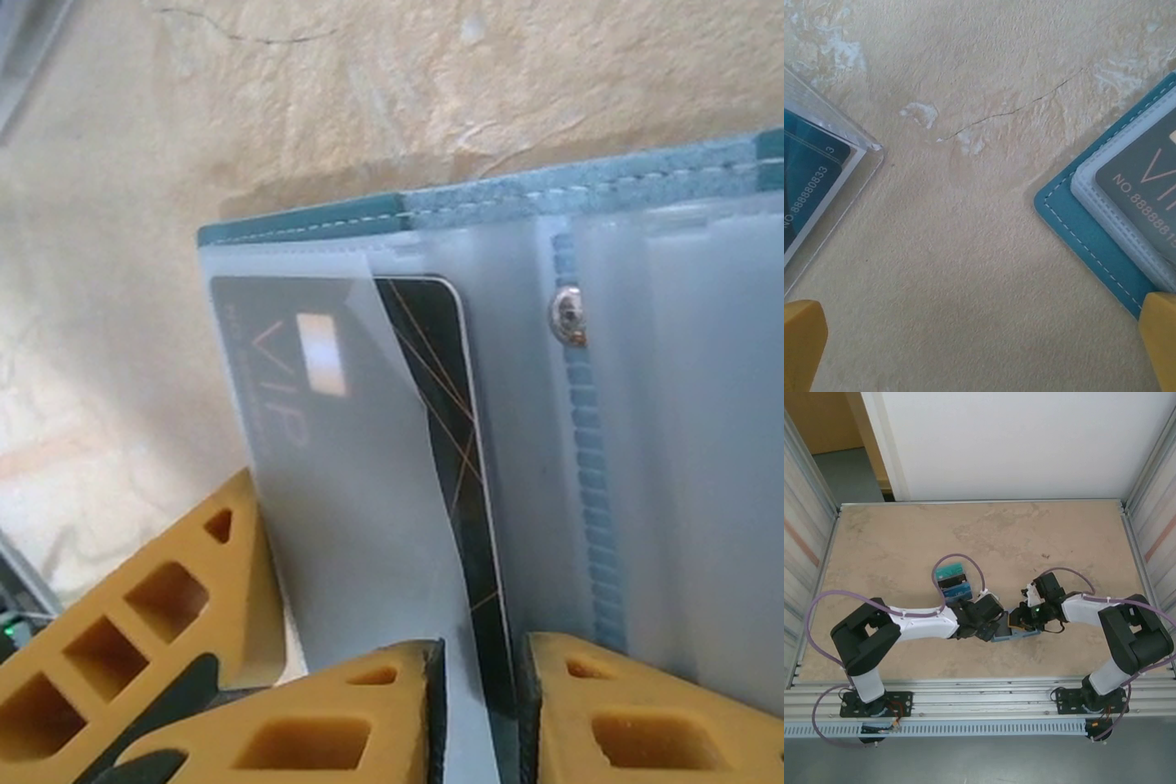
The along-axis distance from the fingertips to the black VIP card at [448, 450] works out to 0.011 m.
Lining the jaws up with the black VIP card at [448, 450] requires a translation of 0.005 m to the left and 0.027 m up.
